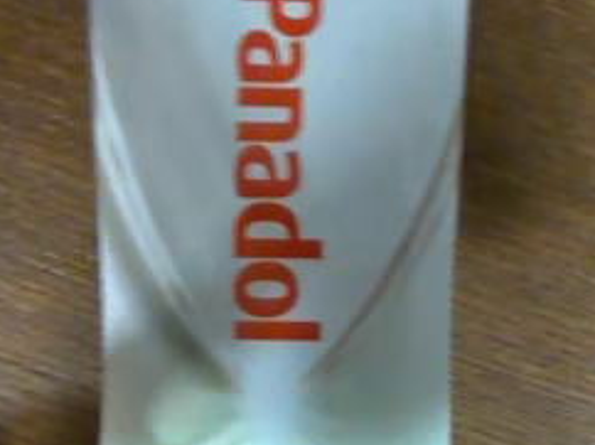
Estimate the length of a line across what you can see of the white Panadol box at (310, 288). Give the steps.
Real size ≈ 4.6 cm
Edge pixels: (102, 288), (451, 288)
Size in pixels = 451 - 102 = 349 px
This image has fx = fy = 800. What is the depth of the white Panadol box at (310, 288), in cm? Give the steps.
Depth = focal length × real size / size in pixels = 800 × 4.6 / 349 = 10.5 cm
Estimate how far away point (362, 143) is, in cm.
10.5
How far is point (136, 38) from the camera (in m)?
0.106
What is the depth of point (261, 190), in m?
0.105
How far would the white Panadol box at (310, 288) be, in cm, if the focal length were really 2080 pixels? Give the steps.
Depth = focal length × real size / size in pixels = 2080 × 4.6 / 349 = 27.4 cm
